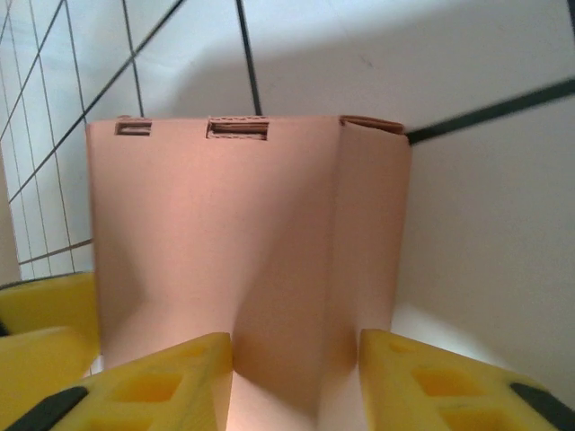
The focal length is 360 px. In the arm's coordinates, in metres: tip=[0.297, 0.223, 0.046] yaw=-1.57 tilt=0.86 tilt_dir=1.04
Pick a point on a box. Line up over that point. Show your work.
Box: pixel (252, 228)
Going straight down, the gripper lands at: (295, 350)
Offset right in the picture ≈ -0.003 m
Offset up in the picture ≈ 0.033 m
Picture right, in the arm's axes = (cos(yaw), sin(yaw)) = (cos(-1.57), sin(-1.57)) = (0.001, -1.000)
Picture up, in the arm's axes = (-sin(yaw), cos(yaw)) = (1.000, 0.001)
Move = offset right × picture right + offset up × picture up = -0.003 × (0.001, -1.000) + 0.033 × (1.000, 0.001) = (0.033, 0.003) m
Target = tip + move = (0.297, 0.223) + (0.033, 0.003) = (0.330, 0.226) m
Distance to move = √(0.033² + 0.003²) = 0.033 m
Lined up before moving (within 0.02 m)? 0.033 ≥ 0.02, so no
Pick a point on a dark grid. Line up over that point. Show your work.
Dark grid: pixel (509, 105)
Going straight down, the gripper lands at: (295, 350)
Offset right in the picture ≈ 0.041 m
Offset up in the picture ≈ 0.061 m
Picture right, in the arm's axes = (cos(yaw), sin(yaw)) = (cos(-1.57), sin(-1.57)) = (0.001, -1.000)
Picture up, in the arm's axes = (-sin(yaw), cos(yaw)) = (1.000, 0.001)
Move = offset right × picture right + offset up × picture up = 0.041 × (0.001, -1.000) + 0.061 × (1.000, 0.001) = (0.061, -0.041) m
Target = tip + move = (0.297, 0.223) + (0.061, -0.041) = (0.358, 0.182) m
Distance to move = √(0.061² + (-0.041)²) = 0.073 m
Lined up before moving (within 0.02 m)? 0.073 ≥ 0.02, so no
